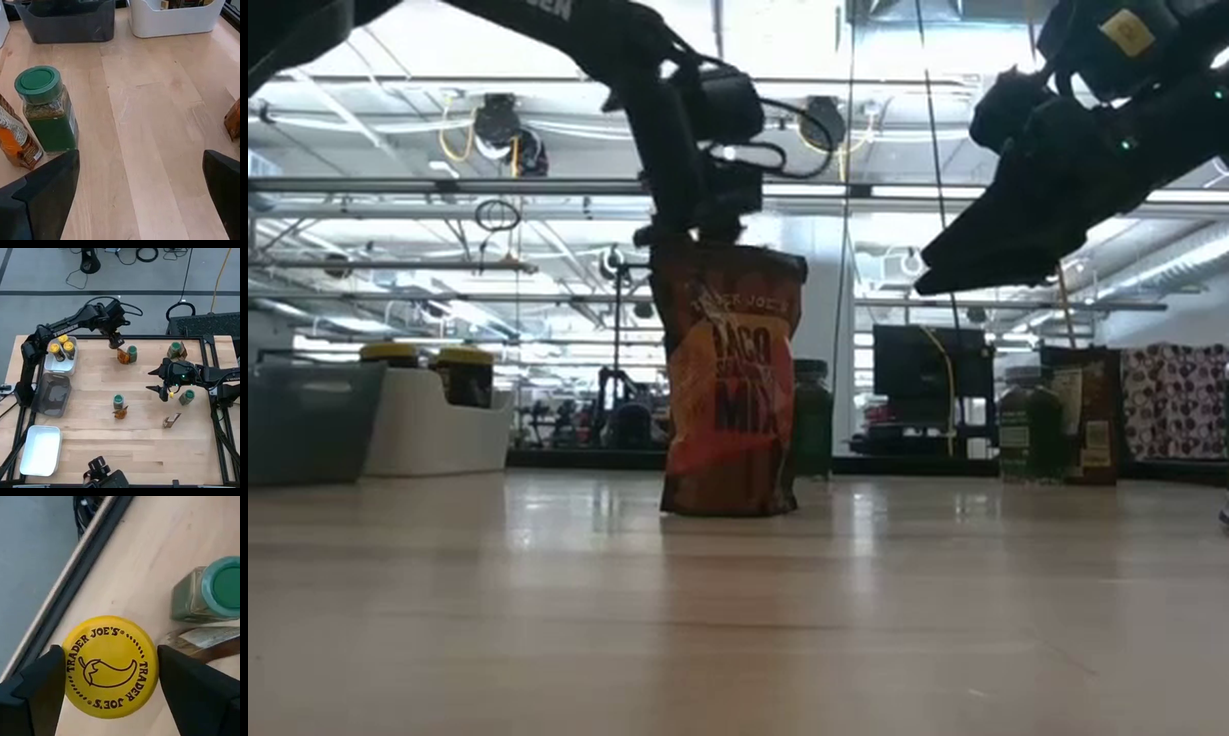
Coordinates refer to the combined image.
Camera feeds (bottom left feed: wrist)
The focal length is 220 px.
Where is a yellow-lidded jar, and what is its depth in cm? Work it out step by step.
Location: (108, 667)
Edge pixels: (108, 615), (114, 718)
Apparent span = sqrt((114 - 108)^2 + (718 - 615)^2) = 103 px
True span: about 4.5 cm
Depth = focal length * true span / apparent span = 220 * 4.5 / 103 = 9.6 cm
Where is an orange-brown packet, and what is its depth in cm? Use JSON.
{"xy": [222, 639], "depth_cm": 14.6}
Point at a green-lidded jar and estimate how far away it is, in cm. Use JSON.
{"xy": [222, 588], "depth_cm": 14.9}
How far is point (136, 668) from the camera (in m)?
0.096
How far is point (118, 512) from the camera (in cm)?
25.8
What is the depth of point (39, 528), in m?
1.143
